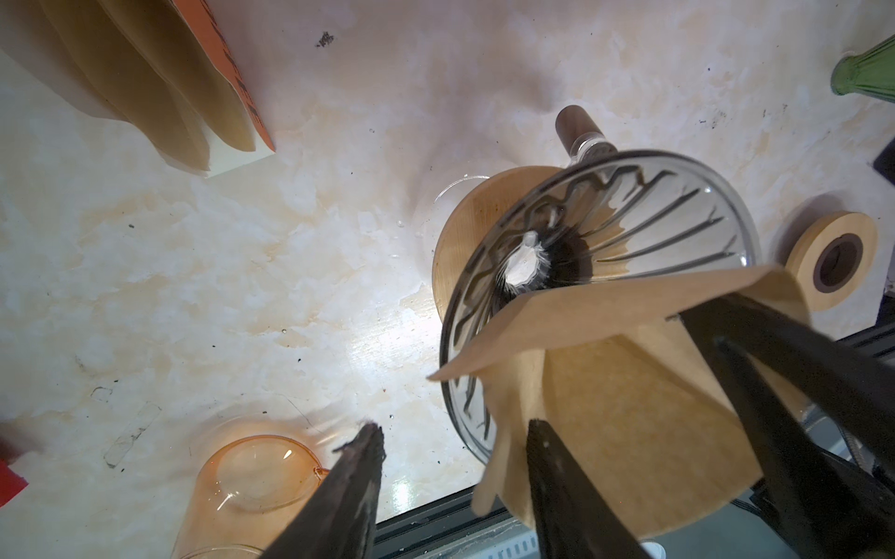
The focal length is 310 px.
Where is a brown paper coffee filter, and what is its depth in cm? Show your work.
Pixel: (122, 76)
Opposite edges: (107, 99), (148, 63)
Size in the image = sqrt((148 - 107)**2 + (99 - 63)**2) = 55 px
True size ~ 2.4 cm
Distance = focal length * true size / size in the image = 310 * 2.4 / 55 = 13.5 cm
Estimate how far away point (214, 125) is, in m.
0.177
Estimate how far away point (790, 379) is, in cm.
7.3
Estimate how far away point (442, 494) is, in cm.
34.3
